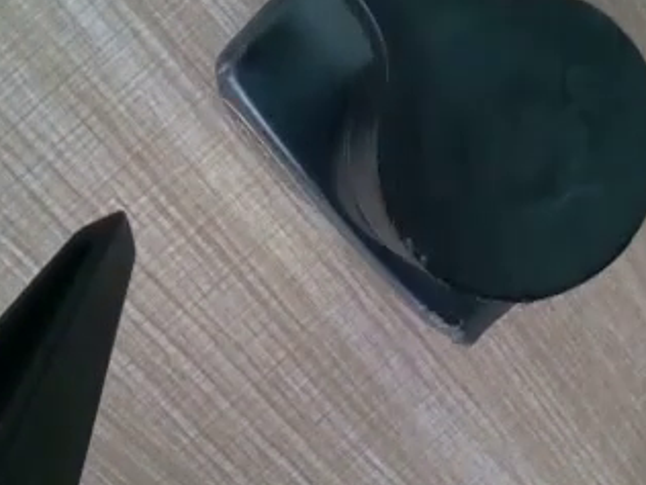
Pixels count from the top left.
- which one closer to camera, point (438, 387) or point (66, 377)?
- point (66, 377)
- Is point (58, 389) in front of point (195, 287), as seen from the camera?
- yes
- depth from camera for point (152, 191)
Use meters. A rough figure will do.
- about 0.19 m
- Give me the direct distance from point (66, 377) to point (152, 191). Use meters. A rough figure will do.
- about 0.10 m
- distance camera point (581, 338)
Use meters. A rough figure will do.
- about 0.22 m
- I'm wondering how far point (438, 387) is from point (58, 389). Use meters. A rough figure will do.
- about 0.15 m
